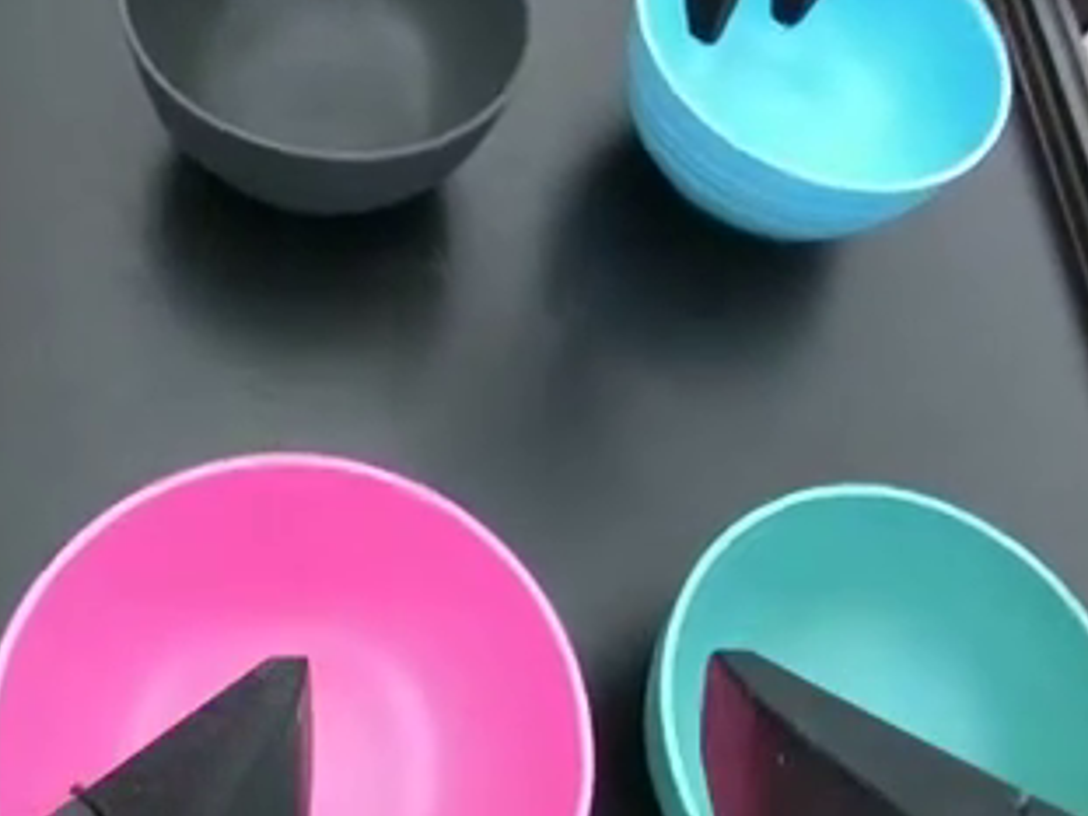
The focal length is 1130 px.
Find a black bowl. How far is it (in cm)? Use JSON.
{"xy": [327, 12], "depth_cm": 45.7}
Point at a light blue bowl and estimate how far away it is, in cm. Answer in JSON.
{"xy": [816, 120], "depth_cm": 48.2}
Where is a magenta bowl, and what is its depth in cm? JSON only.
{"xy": [288, 551], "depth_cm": 32.3}
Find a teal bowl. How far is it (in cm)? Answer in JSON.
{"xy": [862, 583], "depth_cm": 37.5}
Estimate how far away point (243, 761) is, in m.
0.079
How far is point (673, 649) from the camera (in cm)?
32.2
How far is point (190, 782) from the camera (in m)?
0.076
